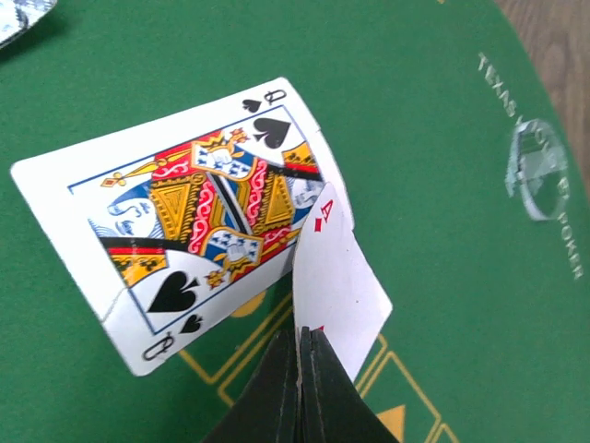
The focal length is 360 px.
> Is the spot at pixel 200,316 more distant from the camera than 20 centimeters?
No
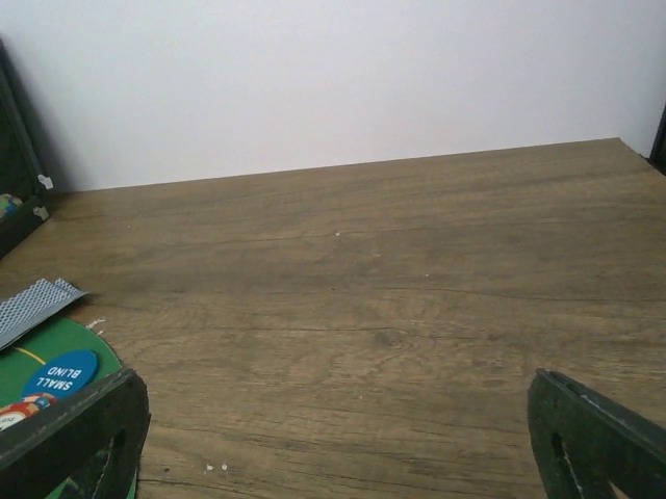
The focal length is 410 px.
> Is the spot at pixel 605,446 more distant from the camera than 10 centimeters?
No
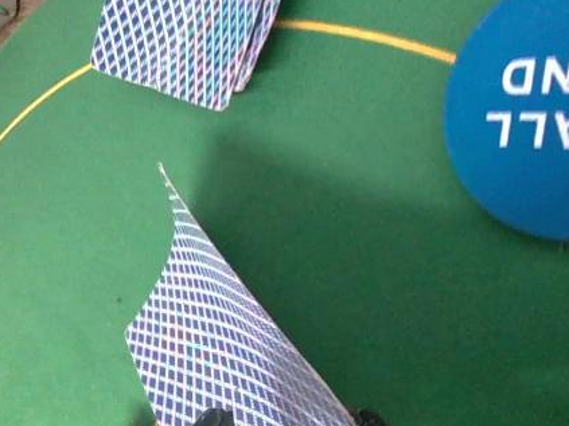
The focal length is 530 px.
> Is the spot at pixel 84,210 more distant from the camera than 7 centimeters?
Yes
